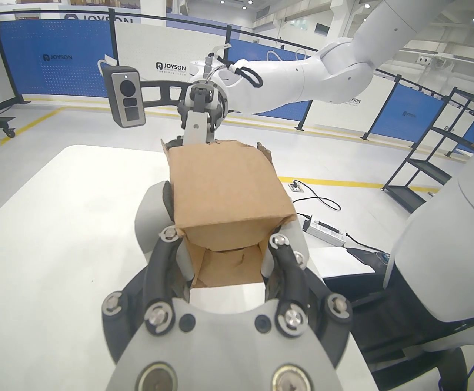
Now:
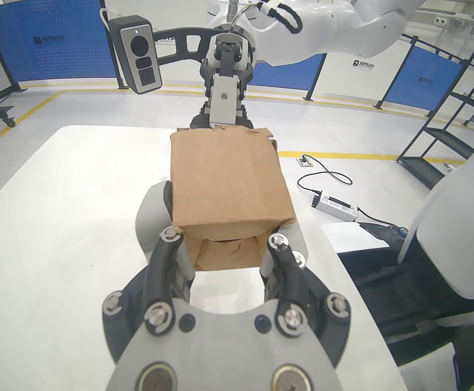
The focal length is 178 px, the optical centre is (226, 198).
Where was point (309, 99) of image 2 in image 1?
[301, 129]
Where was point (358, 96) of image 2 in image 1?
[345, 128]
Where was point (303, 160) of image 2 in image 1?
[294, 185]
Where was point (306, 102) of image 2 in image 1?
[298, 131]
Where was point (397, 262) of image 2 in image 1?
[382, 287]
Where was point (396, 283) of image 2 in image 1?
[382, 309]
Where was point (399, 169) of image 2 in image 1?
[385, 197]
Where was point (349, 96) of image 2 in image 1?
[337, 127]
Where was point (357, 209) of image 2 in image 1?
[346, 234]
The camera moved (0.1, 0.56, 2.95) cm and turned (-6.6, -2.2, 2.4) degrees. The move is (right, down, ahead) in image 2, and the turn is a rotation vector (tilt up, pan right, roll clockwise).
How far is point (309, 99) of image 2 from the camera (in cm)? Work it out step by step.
Match in image 1: (301, 129)
Lens distortion: small
Corrected for the turn = (301, 129) rotated by (6.6, 2.2, -2.4) degrees = (310, 99)
Disparity in x = 310 - 309 = 1 px, too small to triangulate
Estimated depth ≈ 287.2 cm
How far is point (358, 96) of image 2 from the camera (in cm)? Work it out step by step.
Match in image 1: (345, 128)
Lens distortion: too large to triangulate
Estimated depth ≈ 296.3 cm
